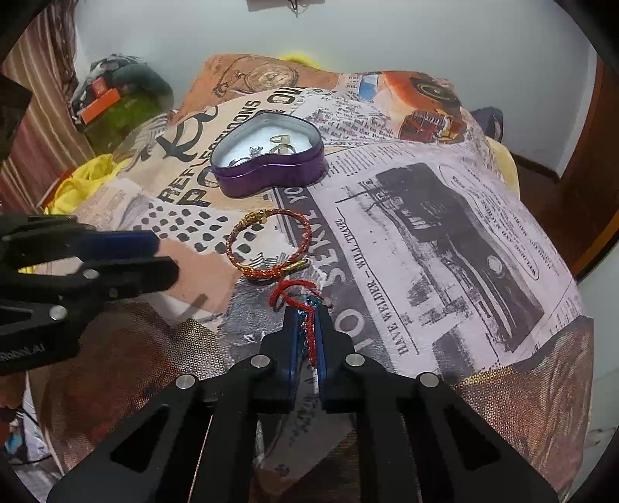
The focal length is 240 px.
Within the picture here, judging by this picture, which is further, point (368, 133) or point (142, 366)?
point (368, 133)

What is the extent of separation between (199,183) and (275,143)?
0.286ft

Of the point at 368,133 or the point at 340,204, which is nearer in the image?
the point at 340,204

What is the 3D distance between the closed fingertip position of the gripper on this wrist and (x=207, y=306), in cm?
5.7

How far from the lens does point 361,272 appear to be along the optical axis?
131mm

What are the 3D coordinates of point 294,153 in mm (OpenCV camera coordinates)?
(-6, -81, 177)

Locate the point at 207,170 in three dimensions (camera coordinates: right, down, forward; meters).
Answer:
(-0.099, -0.091, 0.229)

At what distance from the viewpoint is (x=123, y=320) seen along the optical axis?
0.12m

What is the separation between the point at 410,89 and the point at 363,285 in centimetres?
58.7

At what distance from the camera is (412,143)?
0.24 metres

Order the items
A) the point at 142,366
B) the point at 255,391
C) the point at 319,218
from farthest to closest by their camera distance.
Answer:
the point at 319,218, the point at 142,366, the point at 255,391

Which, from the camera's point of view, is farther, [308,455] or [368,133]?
[368,133]

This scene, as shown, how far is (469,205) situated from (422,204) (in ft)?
0.15

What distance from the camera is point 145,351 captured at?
11.2 centimetres

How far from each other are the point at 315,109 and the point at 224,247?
0.23 metres

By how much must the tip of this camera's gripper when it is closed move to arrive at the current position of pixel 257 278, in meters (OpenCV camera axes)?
(-0.027, -0.023, 0.011)

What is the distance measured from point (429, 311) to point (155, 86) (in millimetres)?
1849

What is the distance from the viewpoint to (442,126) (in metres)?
0.28

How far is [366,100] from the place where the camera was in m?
0.45

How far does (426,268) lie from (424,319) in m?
0.03

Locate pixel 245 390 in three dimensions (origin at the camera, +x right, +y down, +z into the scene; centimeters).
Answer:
(-1.7, 4.1, 6.3)

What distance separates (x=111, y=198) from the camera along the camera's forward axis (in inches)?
7.17

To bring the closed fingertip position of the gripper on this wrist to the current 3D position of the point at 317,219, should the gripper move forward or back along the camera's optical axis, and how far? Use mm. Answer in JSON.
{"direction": "forward", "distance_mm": 36}

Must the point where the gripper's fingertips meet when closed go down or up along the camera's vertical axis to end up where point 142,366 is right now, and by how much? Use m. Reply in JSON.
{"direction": "down", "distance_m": 0.028}

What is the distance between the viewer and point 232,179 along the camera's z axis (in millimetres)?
186

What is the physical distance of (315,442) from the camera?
0.08 m

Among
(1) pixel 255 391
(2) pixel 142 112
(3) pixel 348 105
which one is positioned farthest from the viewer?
(2) pixel 142 112
